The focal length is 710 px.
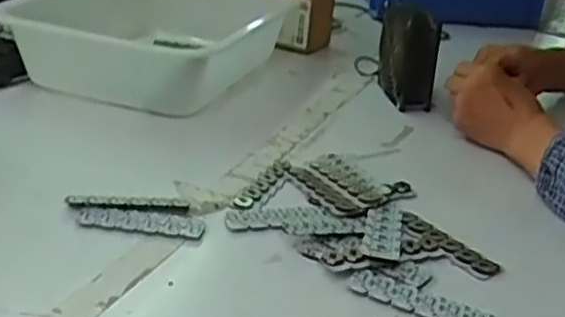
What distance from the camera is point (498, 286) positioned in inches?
21.90

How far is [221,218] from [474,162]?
0.316 meters

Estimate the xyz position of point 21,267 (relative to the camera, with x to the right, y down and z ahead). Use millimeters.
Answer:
(-198, 83, 540)

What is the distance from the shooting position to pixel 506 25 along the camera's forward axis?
127.3 centimetres

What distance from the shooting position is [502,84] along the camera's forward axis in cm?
77.5

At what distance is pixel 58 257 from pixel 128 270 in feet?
0.188

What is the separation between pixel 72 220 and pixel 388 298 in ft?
0.887

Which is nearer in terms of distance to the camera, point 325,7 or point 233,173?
point 233,173

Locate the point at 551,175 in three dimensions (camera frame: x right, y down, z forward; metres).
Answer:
(0.250, 0.016, 0.663)

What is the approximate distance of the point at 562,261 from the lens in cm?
60.5

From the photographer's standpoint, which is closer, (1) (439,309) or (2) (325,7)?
(1) (439,309)

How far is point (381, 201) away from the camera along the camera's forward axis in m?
0.637

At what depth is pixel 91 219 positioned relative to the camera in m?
0.602

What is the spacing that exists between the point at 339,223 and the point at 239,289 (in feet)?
0.395

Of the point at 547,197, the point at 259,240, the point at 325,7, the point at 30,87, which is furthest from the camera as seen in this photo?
the point at 325,7

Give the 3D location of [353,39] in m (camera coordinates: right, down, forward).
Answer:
(0.119, -0.200, 1.196)

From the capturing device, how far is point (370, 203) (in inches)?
24.94

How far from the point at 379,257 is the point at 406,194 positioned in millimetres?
137

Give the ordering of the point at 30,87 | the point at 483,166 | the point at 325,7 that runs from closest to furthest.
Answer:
the point at 483,166 < the point at 30,87 < the point at 325,7

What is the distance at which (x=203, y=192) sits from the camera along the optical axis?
0.674 metres

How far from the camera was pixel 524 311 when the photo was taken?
1.757 feet

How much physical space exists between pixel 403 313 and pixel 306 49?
2.082ft

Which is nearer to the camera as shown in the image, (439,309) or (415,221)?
(439,309)
